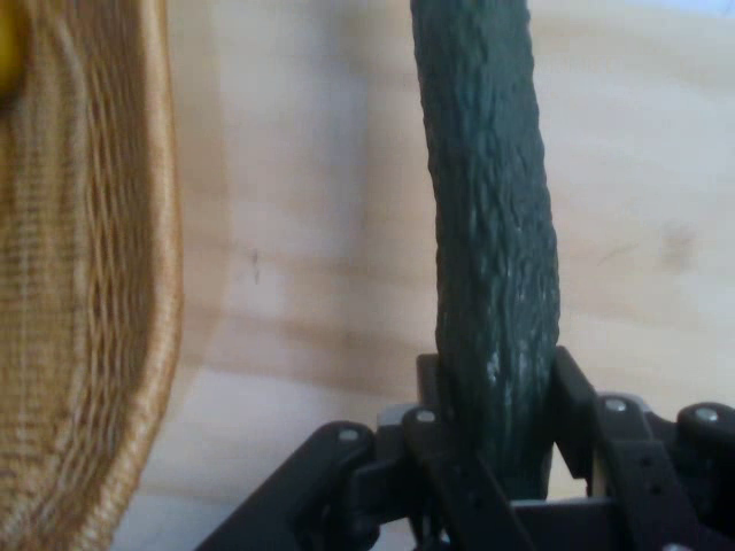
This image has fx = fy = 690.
Need to know the nearer one: the surface at (566,77) or the cucumber at (490,265). Tell me briefly.
The nearer one is the cucumber at (490,265).
camera to the surface at (347,100) distance pls
A rough figure will do. Tell me briefly.
About 0.31 meters from the camera.
Is the surface at (516,327) at less than 0.1 meters from the camera? Write 1 for yes and 0 for no.
0
